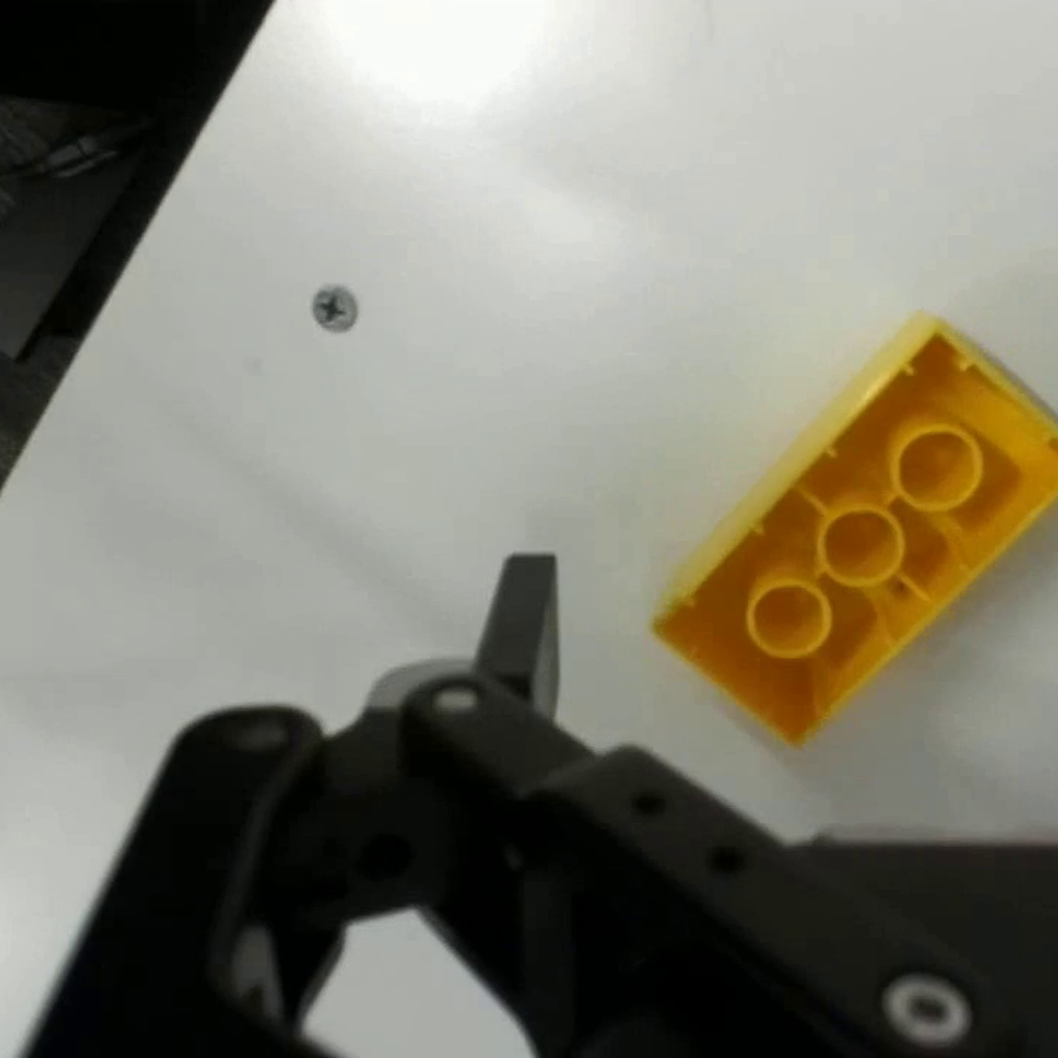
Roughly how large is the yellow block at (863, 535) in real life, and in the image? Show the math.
Real span ≈ 6.6 cm
Opposite edges: (720, 686), (1010, 382)
Apparent span = √((1010 - 720)² + (686 - 382)²) = 420 px
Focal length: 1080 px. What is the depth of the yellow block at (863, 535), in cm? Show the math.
Distance from the camera = focal length · real span / apparent span = 1080 · 6.6 / 420 = 17.0 cm
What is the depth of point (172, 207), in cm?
18.5
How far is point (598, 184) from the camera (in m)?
0.175
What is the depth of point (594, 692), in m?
0.201
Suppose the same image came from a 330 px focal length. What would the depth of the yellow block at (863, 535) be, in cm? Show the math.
Distance from the camera = focal length · real span / apparent span = 330 · 6.6 / 420 = 5.2 cm
